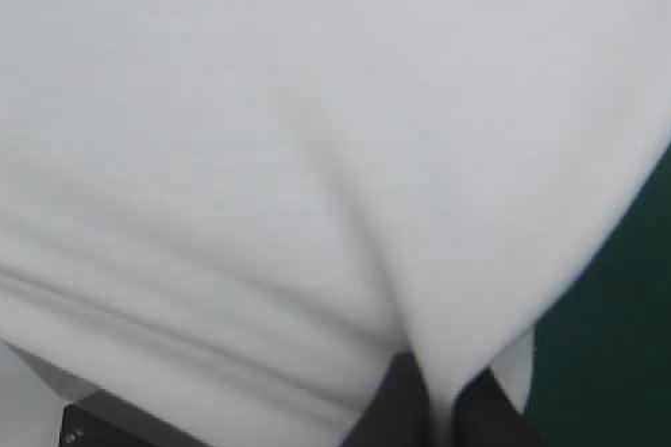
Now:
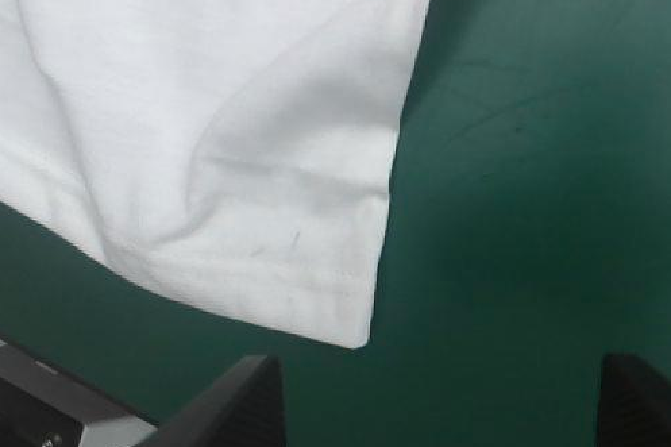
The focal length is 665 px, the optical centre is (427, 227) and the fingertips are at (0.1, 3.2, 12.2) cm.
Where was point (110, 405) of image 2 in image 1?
[203, 443]
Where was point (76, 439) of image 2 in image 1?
out of view
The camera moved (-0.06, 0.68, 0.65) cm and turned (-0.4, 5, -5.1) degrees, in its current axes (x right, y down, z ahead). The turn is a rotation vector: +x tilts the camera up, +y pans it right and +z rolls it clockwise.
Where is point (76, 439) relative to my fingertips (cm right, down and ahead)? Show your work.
Match in image 1: out of view, so can't triangulate
Depth ≈ 24.6 cm
Right of the camera ≈ -12.8 cm
Down from the camera ≈ 7.7 cm
From the fingertips = (right, down, depth) − fingertips = (-12.8, 7.7, 24.6) − (0.1, 3.2, 12.2) = (-12.9, 4.5, 12.4) cm
Would the fingertips close on that exact spot? no
